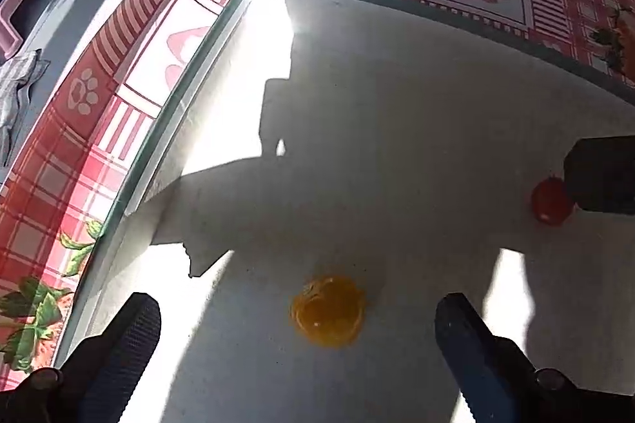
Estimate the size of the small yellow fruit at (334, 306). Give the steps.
Real size ≈ 2.3 cm
Edge pixels: (306, 338), (355, 283)
Size in the image = √((355 − 306)² + (338 − 283)²) = 74 px
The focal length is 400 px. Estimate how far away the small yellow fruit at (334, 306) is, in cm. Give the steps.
Depth = focal length × real size / size in the image = 400 × 2.3 / 74 = 12.4 cm
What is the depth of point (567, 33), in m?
0.190
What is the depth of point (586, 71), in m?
0.140
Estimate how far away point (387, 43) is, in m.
0.175
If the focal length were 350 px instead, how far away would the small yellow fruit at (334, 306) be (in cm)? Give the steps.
Depth = focal length × real size / size in the image = 350 × 2.3 / 74 = 10.9 cm
